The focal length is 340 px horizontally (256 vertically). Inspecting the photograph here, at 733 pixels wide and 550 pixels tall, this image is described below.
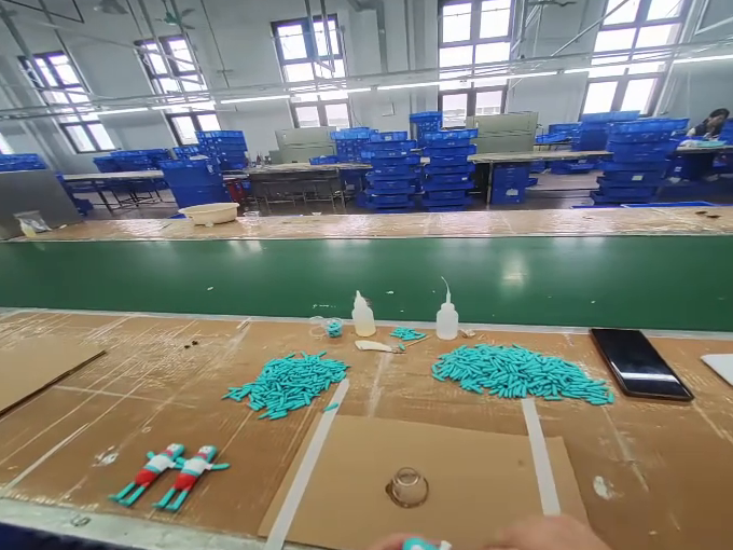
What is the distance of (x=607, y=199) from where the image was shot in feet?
12.557

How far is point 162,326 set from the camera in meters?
0.724

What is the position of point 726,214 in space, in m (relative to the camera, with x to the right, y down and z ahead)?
(1.280, -0.284, 1.121)

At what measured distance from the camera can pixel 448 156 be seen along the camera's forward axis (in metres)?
3.527

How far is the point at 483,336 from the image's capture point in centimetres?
56.0

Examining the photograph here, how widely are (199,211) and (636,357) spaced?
180.6 cm

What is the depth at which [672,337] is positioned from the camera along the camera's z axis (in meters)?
0.517

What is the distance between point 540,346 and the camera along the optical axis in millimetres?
525

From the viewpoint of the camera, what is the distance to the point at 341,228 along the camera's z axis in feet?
4.419

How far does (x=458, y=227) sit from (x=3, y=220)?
2.160m

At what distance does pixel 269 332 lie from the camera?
2.133ft

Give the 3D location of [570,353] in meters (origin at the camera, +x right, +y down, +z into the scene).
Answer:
(0.316, 0.161, 0.501)

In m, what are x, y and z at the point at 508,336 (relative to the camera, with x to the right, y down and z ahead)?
(0.242, 0.138, 0.556)

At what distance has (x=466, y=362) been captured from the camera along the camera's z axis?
0.490m

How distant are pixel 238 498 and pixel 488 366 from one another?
35.4cm
